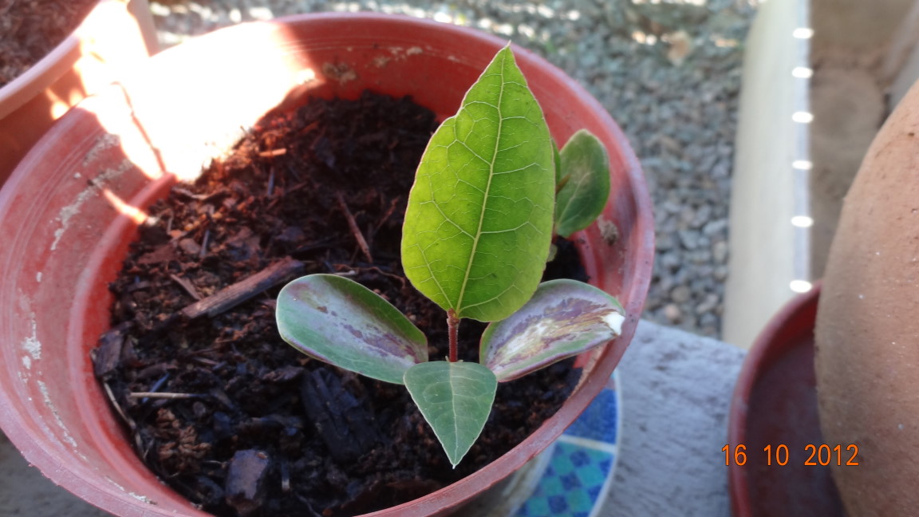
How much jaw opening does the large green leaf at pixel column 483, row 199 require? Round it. My estimate is 3 cm.
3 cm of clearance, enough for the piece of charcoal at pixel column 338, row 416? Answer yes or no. yes
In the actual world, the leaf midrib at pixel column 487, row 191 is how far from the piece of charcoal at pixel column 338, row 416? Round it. Just about 8 cm.
